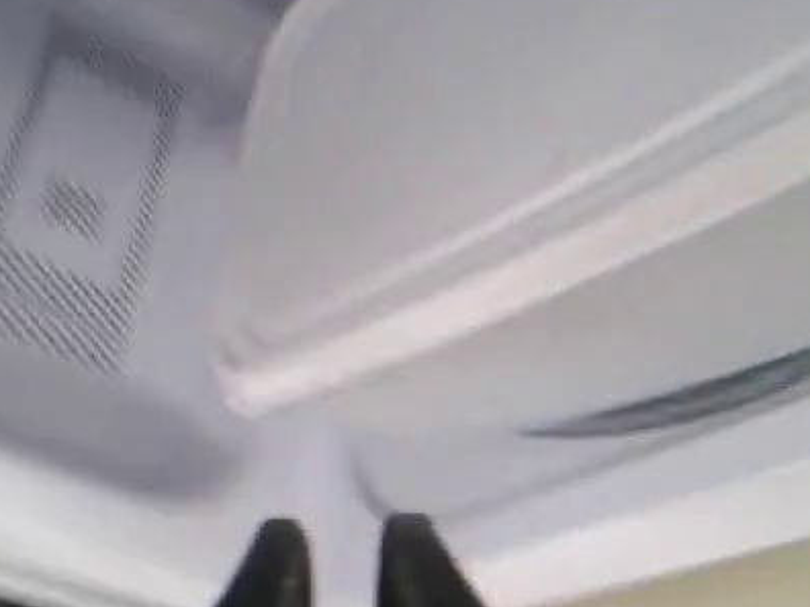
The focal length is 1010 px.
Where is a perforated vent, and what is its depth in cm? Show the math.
Location: (52, 278)
Endpoints: (0, 169), (152, 224)
Size in pixels = sqrt((152 - 0)^2 + (224 - 169)^2) = 162 px
Real size ≈ 5.4 cm
Depth = focal length * real size / size in pixels = 1010 * 5.4 / 162 = 33.7 cm
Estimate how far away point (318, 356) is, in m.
0.21
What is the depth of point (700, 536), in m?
0.22
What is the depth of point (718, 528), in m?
0.22
